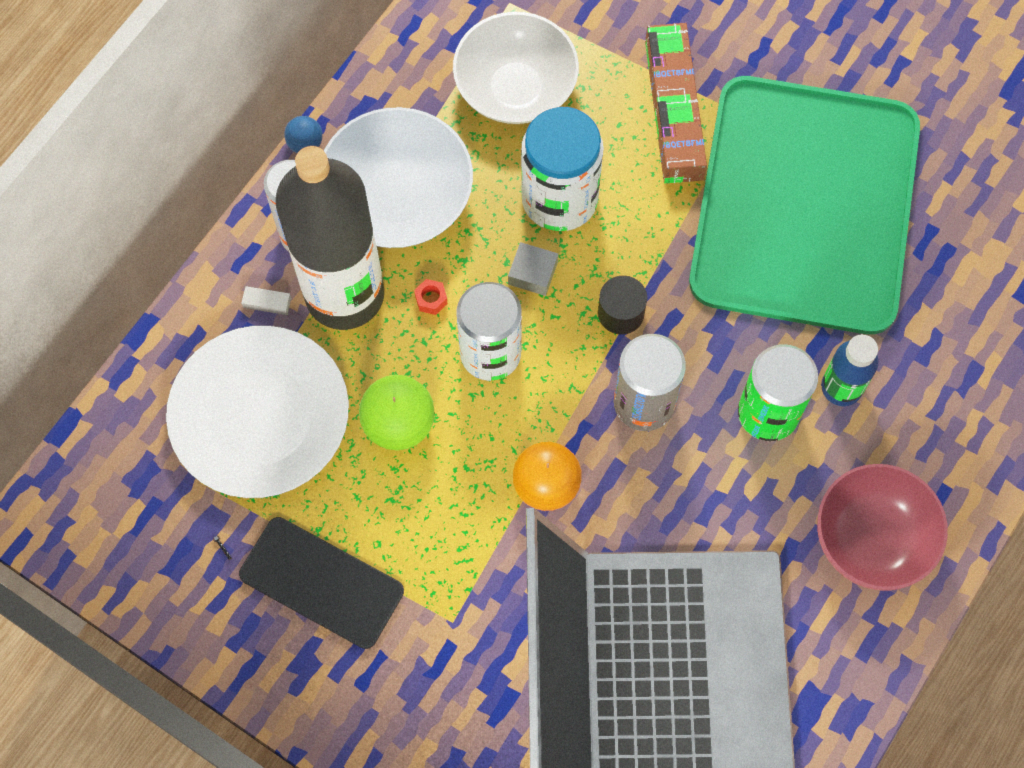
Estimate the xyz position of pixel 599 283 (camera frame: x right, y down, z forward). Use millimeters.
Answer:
(96, -110, 1826)

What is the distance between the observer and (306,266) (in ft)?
5.451

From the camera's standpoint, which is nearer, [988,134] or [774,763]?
[774,763]

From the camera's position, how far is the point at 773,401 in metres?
1.652

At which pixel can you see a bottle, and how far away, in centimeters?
[331,239], 159.2 centimeters

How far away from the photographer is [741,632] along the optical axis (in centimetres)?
168.3

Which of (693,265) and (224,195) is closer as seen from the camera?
(693,265)

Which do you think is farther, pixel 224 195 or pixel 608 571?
pixel 224 195

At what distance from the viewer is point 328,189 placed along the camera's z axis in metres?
1.555

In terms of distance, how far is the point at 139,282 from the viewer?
1.999 m

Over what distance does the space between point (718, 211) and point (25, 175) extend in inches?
29.15

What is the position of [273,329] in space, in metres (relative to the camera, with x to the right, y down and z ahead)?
(-0.256, -0.058, 1.783)

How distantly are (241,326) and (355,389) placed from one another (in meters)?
0.146

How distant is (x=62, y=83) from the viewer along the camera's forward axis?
279.9cm

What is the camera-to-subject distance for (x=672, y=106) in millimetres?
1857

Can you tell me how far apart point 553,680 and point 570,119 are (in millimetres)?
586

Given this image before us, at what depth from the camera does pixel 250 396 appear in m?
1.778

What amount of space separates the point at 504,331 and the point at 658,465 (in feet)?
0.747
